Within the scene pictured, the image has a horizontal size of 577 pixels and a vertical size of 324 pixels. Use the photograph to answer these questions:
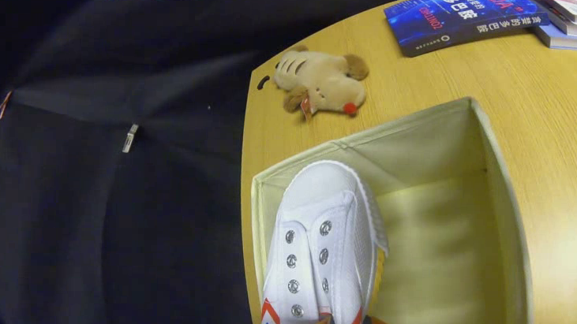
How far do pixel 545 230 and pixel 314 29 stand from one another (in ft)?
2.423

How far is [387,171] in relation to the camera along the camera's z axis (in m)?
0.239

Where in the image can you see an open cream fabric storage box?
[508, 240]

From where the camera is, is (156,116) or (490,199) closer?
(490,199)

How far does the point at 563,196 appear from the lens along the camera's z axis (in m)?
0.162

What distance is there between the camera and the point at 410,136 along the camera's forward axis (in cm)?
17.1

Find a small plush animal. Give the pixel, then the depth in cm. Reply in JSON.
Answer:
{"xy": [321, 81], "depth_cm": 40.0}

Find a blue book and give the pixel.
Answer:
(461, 16)

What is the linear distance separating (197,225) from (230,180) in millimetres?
240

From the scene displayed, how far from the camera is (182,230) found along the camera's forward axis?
31.26 inches

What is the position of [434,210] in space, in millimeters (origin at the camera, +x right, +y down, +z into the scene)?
(171, 60, 265)

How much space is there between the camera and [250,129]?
2.121 feet

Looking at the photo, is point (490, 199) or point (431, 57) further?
point (431, 57)

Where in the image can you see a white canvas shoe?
[319, 240]

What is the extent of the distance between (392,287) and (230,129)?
0.882 m

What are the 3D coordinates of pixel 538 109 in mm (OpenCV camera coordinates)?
(299, -106, 210)

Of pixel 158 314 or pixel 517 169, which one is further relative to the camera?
pixel 158 314

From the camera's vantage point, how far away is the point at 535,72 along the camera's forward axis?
0.221 m

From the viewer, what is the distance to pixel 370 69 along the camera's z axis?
422mm

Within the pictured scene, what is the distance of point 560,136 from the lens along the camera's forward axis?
7.16 inches

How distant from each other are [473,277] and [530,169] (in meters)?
0.164
